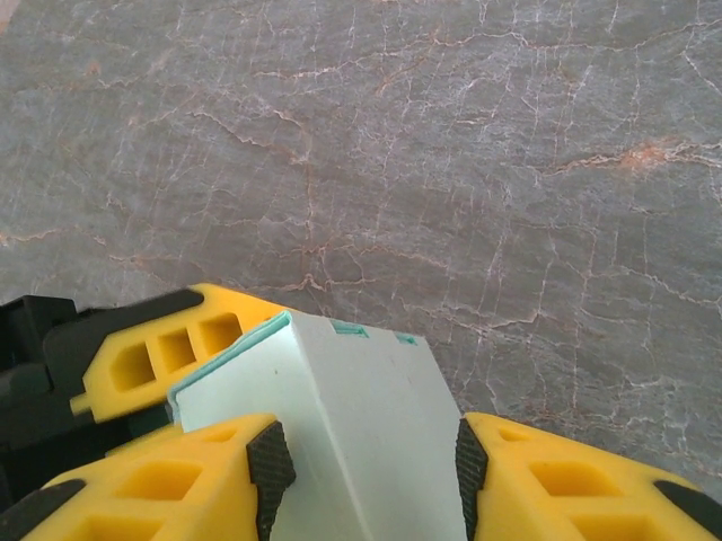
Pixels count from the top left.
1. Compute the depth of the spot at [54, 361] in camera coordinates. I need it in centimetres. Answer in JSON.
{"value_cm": 11}
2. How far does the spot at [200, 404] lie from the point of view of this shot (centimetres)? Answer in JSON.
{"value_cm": 11}
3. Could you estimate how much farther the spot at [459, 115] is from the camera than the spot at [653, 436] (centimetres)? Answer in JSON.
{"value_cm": 6}
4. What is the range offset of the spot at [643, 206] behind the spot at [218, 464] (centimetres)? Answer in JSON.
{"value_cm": 10}
